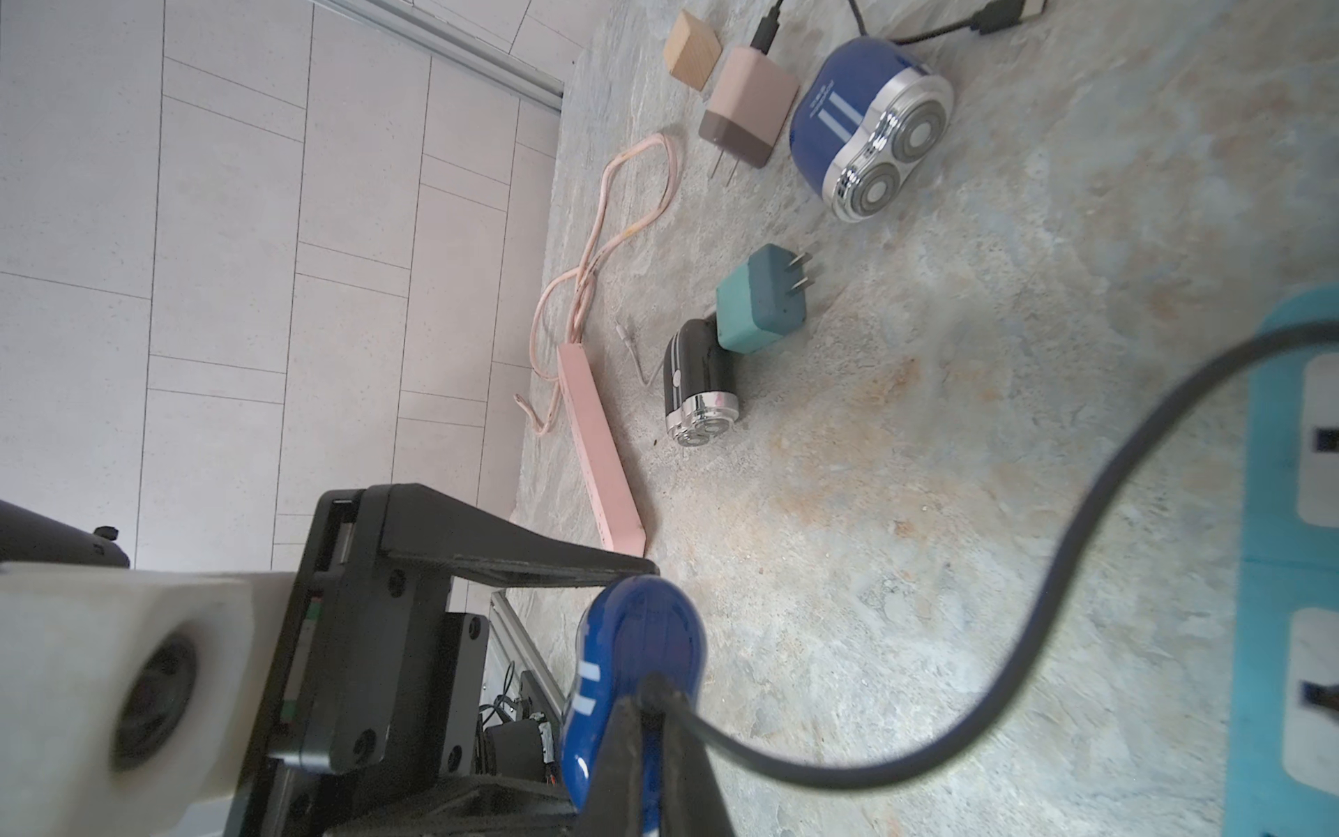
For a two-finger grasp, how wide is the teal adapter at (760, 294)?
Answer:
It measures about 0.050 m.
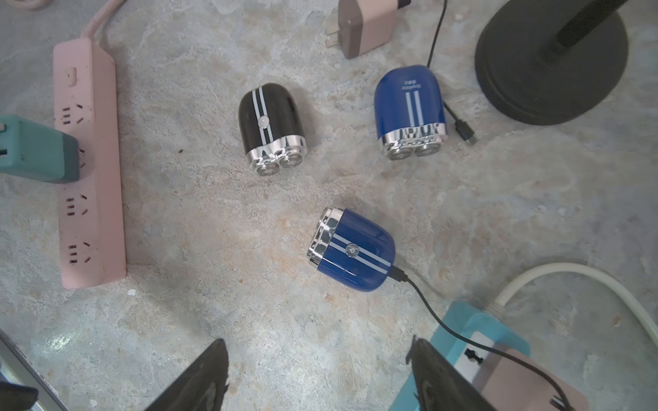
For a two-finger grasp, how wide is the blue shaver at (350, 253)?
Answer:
It measures about 0.068 m.
